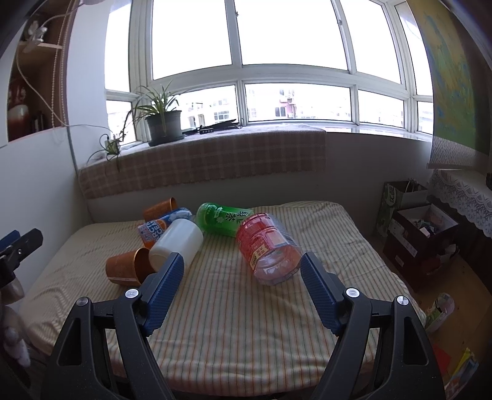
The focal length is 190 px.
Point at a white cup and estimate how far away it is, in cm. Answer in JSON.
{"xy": [178, 241], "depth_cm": 29.5}
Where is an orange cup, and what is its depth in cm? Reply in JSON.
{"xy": [129, 265], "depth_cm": 24.5}
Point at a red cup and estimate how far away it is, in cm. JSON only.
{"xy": [269, 249], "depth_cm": 24.1}
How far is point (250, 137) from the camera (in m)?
0.531
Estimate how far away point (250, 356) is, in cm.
16.9
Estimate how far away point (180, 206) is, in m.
0.610
